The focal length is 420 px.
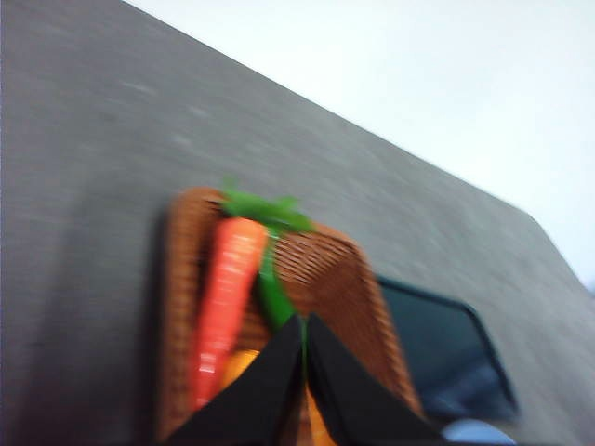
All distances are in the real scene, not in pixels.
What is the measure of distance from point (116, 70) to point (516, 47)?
0.68 m

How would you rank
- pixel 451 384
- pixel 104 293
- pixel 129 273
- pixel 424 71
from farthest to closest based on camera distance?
pixel 424 71
pixel 451 384
pixel 129 273
pixel 104 293

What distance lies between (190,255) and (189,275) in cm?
2.0

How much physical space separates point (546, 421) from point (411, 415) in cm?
58.5

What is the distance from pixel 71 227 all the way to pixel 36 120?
0.12m

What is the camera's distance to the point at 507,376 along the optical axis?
545 mm

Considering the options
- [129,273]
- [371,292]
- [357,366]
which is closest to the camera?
[357,366]

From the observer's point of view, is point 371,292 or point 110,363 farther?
point 371,292

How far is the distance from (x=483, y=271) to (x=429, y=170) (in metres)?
0.28

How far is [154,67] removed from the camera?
54.8 cm

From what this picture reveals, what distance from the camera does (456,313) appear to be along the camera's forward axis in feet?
1.89

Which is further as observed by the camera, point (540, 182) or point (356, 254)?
point (540, 182)

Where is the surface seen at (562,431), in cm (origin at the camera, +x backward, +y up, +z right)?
(-54.5, -27.1, 32.7)

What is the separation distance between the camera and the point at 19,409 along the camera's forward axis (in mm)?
235

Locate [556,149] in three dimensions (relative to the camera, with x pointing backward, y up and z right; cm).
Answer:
(-98.7, 17.0, 57.3)

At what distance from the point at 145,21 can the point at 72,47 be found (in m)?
0.17

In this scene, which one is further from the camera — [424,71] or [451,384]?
[424,71]

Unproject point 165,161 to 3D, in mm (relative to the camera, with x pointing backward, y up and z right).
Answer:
(-441, 64, -149)

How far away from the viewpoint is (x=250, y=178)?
0.51 meters

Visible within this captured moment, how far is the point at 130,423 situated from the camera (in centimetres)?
26.4

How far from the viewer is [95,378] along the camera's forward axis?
26.8 cm

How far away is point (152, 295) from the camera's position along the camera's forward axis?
32.9 cm

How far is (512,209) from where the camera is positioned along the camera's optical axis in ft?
3.67
